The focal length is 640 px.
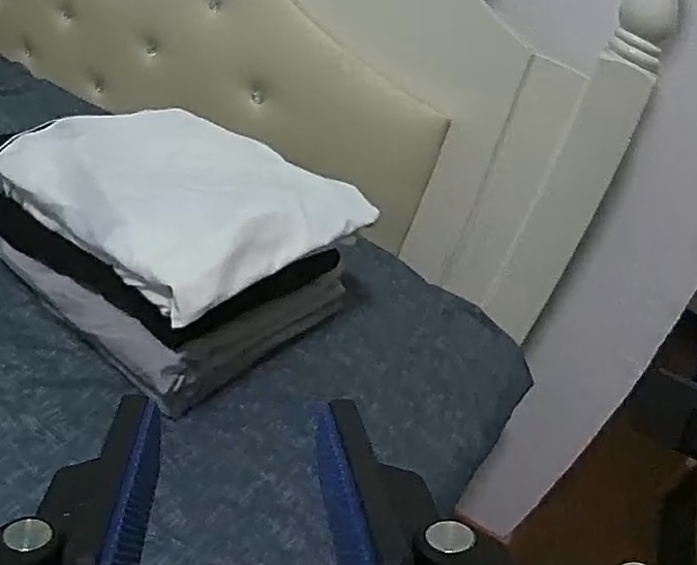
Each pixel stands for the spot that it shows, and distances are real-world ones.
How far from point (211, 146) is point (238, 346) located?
0.716 feet

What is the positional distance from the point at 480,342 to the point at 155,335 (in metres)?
0.414

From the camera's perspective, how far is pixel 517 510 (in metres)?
1.090

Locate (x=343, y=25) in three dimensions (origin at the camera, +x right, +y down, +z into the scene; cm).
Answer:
(0.1, -32.4, 76.3)

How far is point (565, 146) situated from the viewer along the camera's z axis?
0.700 meters

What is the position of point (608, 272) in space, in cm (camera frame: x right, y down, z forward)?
(35.8, -0.9, 82.4)

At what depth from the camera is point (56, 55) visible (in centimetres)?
99.8

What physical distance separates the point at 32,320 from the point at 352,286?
0.382m

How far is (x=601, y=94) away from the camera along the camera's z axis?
0.653m

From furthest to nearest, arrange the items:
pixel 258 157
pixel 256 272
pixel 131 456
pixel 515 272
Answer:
pixel 515 272, pixel 258 157, pixel 256 272, pixel 131 456

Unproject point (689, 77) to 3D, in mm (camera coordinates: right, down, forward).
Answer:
(423, -233, 667)

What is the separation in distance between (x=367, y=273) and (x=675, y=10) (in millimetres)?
499

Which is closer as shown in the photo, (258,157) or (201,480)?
(201,480)

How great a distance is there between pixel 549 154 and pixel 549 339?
11.85 inches

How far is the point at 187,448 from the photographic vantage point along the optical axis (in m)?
0.553

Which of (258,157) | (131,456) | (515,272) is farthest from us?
(515,272)

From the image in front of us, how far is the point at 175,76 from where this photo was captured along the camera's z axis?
0.904m

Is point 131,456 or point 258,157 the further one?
point 258,157

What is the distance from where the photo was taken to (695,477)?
1435mm

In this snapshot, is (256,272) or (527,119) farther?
(527,119)

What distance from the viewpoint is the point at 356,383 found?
67.2 cm

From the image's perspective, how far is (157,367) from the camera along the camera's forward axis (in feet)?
1.758

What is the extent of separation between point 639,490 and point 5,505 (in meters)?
1.505
